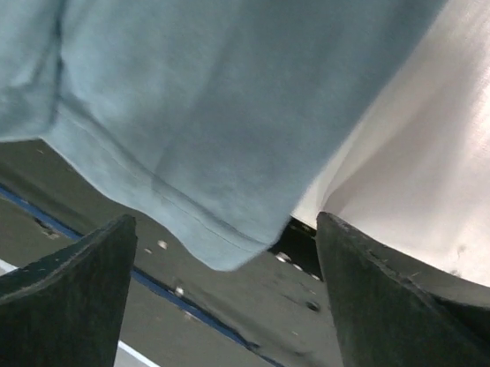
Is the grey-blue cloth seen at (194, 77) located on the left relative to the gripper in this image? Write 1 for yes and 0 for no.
1
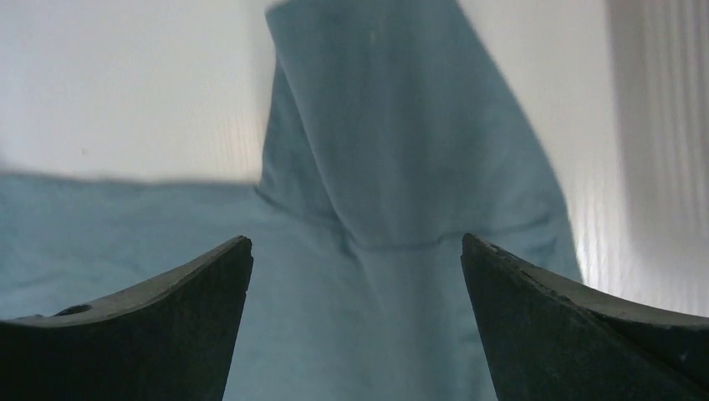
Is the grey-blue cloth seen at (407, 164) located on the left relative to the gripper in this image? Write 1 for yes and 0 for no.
0
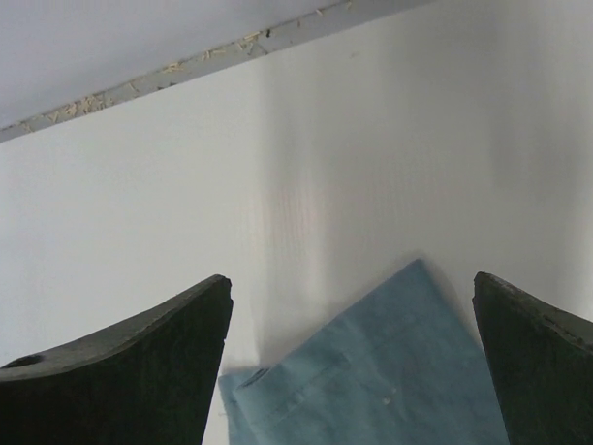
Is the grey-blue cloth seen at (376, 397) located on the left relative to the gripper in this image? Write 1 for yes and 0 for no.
0
